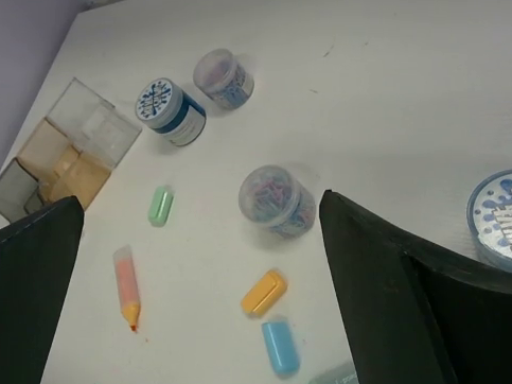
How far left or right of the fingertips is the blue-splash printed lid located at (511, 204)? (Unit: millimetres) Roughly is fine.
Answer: 192 right
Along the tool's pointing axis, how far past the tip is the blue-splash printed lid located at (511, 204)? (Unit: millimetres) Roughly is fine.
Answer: 58
